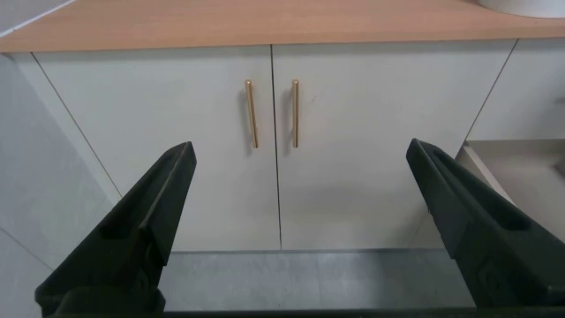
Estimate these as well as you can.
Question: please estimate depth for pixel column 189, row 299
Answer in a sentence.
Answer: The camera sees pixel column 189, row 299 at a depth of 0.909 m.

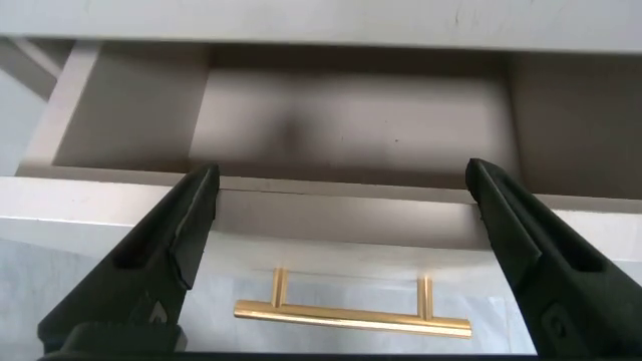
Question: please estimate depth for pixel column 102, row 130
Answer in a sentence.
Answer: The camera sees pixel column 102, row 130 at a depth of 0.183 m.

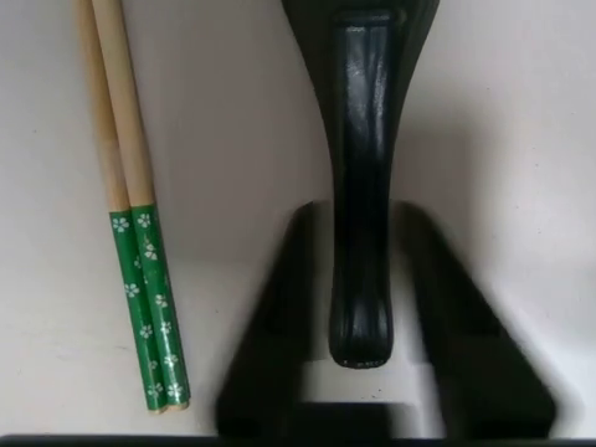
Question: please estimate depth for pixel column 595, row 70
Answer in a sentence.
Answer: The camera sees pixel column 595, row 70 at a depth of 0.109 m.

